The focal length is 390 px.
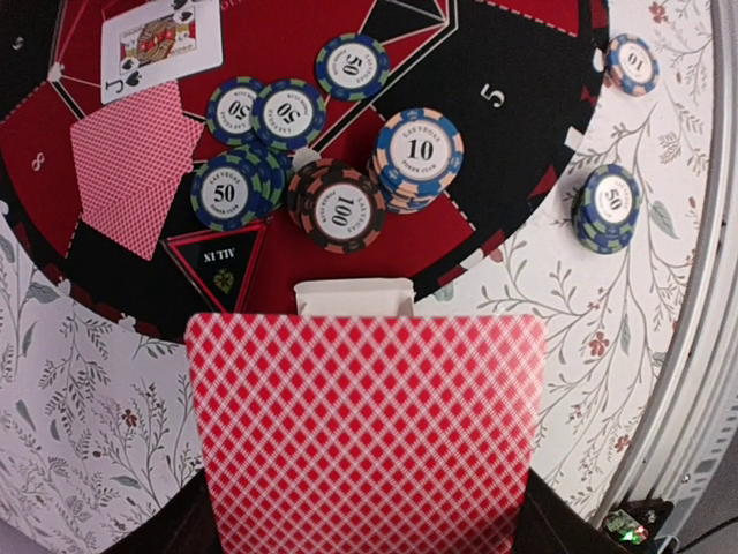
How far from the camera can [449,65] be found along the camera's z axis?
7.57 inches

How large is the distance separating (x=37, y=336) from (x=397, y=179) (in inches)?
11.35

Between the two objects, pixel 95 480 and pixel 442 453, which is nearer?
pixel 442 453

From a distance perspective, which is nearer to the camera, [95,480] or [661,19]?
[661,19]

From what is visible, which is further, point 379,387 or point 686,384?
point 686,384

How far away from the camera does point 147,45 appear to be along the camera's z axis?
191mm

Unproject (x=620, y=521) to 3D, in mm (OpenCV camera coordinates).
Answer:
(217, 212, 239)

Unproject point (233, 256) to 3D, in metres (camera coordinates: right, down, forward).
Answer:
(-0.073, -0.008, 0.208)

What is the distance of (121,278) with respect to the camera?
216 millimetres

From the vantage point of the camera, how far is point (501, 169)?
0.660 ft

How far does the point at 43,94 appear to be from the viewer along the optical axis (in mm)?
195

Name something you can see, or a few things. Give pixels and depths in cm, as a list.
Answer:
- red-diamond-backed card [364,433]: 6.4 cm

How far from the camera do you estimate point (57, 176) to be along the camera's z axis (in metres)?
0.205

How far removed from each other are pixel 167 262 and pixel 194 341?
0.175 meters

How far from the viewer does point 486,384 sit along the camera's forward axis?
0.208 ft

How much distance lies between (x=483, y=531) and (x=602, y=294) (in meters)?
0.196

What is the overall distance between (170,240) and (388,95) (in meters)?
0.146

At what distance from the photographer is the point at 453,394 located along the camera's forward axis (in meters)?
0.064
